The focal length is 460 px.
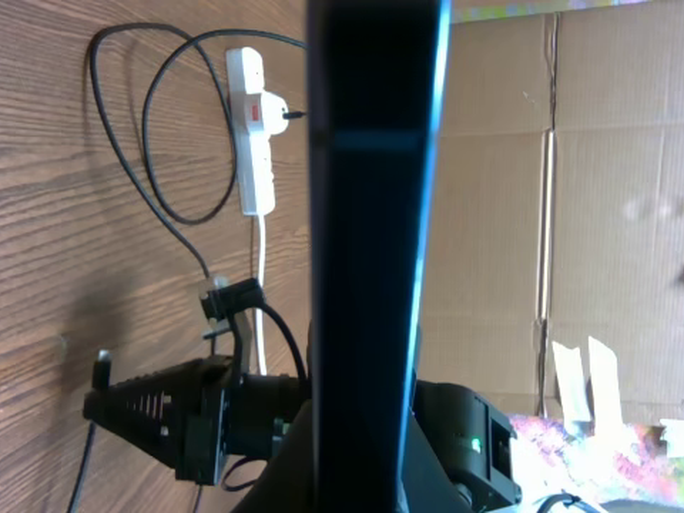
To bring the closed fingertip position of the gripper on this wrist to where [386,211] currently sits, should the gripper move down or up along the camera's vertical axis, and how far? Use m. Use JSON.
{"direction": "up", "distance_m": 0.038}

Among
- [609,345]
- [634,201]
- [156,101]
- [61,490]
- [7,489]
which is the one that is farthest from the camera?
[609,345]

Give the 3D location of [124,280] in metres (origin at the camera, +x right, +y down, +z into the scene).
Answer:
(-0.184, 0.020, 0.389)

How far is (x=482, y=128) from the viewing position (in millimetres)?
923

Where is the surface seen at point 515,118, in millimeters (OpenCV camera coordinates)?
(337, -268, 905)

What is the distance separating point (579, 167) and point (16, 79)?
0.902 metres

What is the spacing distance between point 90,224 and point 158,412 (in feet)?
0.502

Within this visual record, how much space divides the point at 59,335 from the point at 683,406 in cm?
111.6

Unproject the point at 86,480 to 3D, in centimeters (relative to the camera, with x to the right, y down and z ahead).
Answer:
(-19.7, 17.3, 35.0)

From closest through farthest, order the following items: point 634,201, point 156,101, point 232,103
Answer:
point 156,101 → point 232,103 → point 634,201

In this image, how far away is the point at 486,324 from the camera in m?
1.008

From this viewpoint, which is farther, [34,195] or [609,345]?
[609,345]

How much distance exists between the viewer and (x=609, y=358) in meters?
0.959

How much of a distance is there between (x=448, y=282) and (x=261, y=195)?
1.789 feet

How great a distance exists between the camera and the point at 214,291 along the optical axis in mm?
323

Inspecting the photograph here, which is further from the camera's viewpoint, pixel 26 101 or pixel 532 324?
pixel 532 324

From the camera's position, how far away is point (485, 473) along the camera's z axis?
299mm

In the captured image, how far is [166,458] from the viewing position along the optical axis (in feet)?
0.994

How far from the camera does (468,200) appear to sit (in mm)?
959

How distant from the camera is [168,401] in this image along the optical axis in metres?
0.313

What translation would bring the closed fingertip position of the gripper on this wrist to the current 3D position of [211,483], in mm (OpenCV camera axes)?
(-79, 107, 190)

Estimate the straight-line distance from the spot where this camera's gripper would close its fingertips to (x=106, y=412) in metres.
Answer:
0.284

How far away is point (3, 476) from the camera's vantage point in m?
0.286

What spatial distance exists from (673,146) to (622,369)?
1.480ft

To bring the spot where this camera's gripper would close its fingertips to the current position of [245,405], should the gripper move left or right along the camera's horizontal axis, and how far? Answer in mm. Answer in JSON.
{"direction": "left", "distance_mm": 63}

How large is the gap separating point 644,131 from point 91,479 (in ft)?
3.256

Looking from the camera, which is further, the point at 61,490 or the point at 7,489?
the point at 61,490
